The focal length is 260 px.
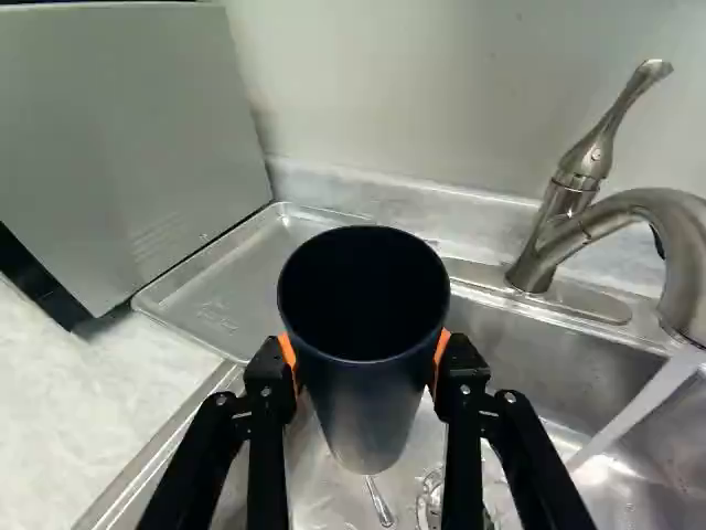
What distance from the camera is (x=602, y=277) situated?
39.8 cm

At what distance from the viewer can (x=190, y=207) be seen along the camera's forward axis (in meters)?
0.390

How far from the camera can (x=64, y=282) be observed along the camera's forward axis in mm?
280

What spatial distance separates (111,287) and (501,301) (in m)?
0.513

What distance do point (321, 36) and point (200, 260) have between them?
38.9cm

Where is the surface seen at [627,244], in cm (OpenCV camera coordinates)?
(37.5, -4.4, 36.5)

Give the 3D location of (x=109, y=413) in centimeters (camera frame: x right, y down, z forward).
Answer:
(-26.1, 14.2, 26.4)

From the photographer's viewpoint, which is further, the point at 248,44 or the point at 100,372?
the point at 248,44

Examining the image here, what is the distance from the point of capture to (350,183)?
19.41 inches

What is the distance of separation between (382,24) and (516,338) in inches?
18.62

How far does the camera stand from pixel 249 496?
8.3cm

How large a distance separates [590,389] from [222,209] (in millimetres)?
625

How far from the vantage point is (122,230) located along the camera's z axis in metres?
0.319

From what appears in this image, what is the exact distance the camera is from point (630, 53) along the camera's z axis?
27.4cm

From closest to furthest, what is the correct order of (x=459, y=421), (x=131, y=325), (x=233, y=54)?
(x=459, y=421) < (x=131, y=325) < (x=233, y=54)

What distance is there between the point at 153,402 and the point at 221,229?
0.916 feet

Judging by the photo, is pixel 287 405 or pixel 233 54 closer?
pixel 287 405

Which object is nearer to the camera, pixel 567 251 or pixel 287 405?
pixel 287 405

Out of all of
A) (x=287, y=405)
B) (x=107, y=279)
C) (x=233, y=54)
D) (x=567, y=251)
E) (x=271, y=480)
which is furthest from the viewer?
(x=233, y=54)

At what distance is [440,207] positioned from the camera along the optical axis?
0.449 meters

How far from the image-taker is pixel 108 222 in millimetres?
303

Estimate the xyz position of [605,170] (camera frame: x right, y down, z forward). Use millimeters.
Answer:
(245, -106, 260)

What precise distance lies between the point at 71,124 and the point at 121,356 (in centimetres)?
25.7
